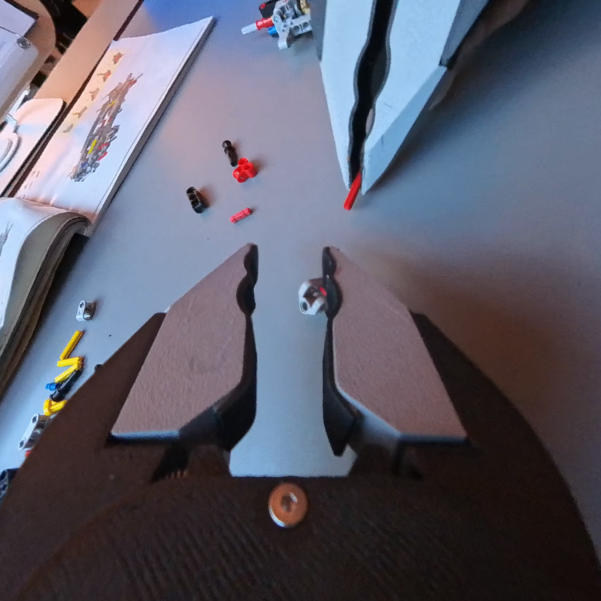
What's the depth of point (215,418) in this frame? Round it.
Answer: 0.07 m
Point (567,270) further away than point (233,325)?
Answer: Yes
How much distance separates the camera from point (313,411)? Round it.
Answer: 0.16 m
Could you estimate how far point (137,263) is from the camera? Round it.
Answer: 0.25 m
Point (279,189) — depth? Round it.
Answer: 0.21 m
